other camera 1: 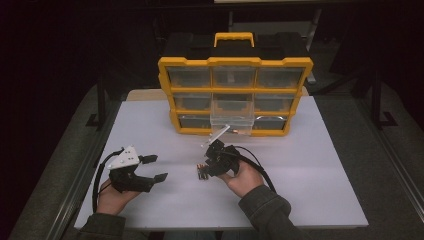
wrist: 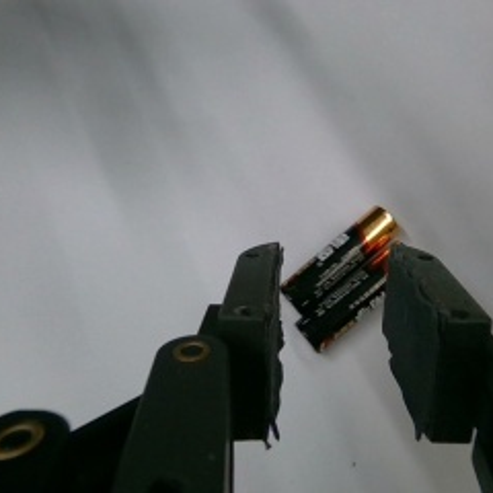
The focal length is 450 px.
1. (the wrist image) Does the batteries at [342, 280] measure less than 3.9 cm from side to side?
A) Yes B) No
A
